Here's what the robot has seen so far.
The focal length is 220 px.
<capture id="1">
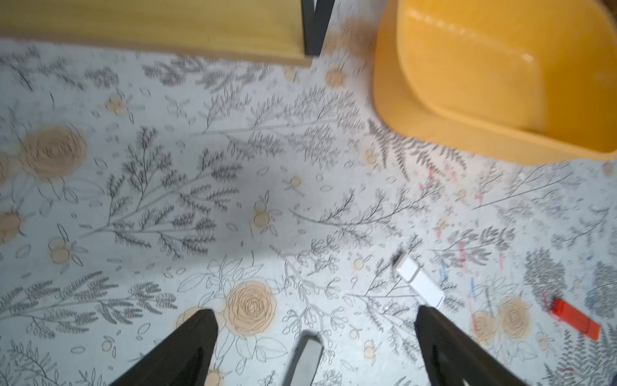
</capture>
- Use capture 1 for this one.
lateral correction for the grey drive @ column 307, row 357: left by 0.2 cm
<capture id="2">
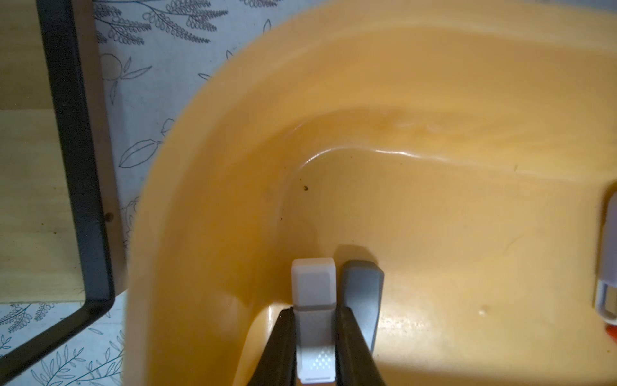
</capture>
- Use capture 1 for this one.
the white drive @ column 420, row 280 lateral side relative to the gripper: right
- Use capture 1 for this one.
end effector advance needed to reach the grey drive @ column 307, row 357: 3.4 cm
